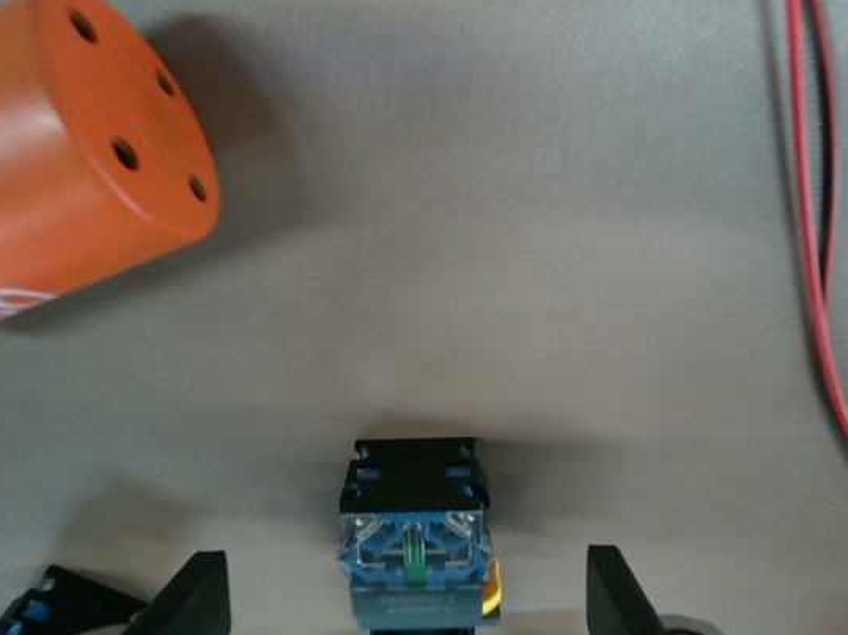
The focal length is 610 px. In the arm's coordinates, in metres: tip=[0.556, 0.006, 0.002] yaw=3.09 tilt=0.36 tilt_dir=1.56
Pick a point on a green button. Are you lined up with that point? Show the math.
Green button: at (412, 566)
Spot straight below the gripper: (411, 560)
Error right in the image: about 0.001 m
Error up in the image: about 0.016 m
Image right, in the arm's axes = (cos(yaw), sin(yaw)) = (cos(3.09), sin(3.09)) = (-0.999, 0.052)
Image up, in the arm's axes = (-sin(yaw), cos(yaw)) = (-0.052, -0.999)
Move = error right * image right + error up * image up = 0.001 * (-0.999, 0.052) + 0.016 * (-0.052, -0.999) = (-0.002, -0.016) m
Target = tip + move = (0.556, 0.006) + (-0.002, -0.016) = (0.554, -0.010) m
Length of the move = sqrt((-0.002)^2 + (-0.016)^2) = 0.016 m
Lined up (within 0.02 m)? 0.016 < 0.02, so yes
